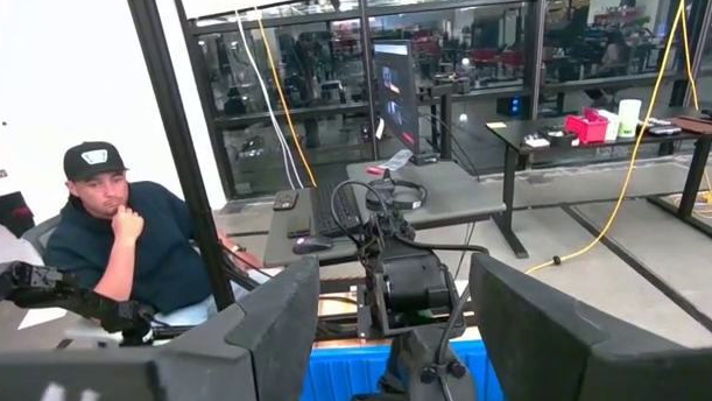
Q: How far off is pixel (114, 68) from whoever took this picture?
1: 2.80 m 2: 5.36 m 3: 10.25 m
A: 1
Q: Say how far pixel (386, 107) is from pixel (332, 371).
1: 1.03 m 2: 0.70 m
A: 1
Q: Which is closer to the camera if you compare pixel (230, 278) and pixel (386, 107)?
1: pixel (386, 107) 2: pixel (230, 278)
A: 2
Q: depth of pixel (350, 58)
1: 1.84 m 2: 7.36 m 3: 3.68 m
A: 3
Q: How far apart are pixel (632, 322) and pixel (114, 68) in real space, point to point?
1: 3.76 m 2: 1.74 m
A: 1
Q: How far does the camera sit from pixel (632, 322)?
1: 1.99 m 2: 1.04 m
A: 1
